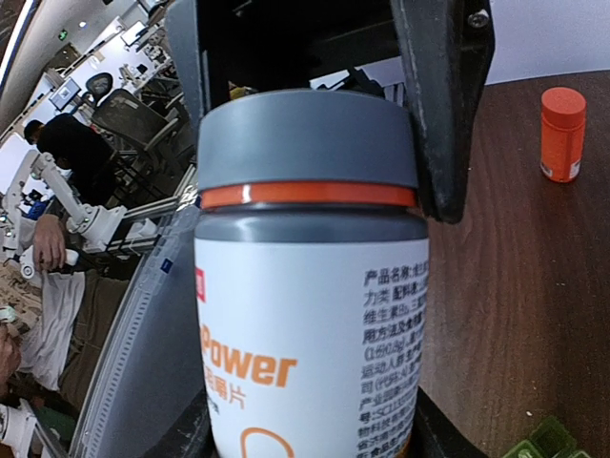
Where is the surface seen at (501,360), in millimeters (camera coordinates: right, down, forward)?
(182, 126, 251)

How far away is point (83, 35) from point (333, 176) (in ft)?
15.96

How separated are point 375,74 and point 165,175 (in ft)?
6.49

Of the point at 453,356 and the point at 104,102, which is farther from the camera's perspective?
the point at 104,102

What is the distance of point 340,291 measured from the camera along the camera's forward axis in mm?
48

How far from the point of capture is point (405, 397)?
0.05m

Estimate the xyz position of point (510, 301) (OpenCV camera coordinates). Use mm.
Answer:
(204, 76, 279)

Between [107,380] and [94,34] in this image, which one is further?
[94,34]

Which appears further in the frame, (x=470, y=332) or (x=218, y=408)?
(x=470, y=332)

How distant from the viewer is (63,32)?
2825mm

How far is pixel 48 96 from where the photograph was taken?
2.40 metres

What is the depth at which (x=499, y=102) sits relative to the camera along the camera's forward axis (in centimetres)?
44.2

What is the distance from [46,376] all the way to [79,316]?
8.23 inches

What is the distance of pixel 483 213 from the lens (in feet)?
1.16

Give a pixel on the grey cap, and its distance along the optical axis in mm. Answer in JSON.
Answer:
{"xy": [307, 143], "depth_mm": 49}

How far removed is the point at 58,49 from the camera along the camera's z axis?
2859 mm

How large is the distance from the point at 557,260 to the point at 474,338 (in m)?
0.12

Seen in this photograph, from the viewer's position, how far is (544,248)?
0.29 metres
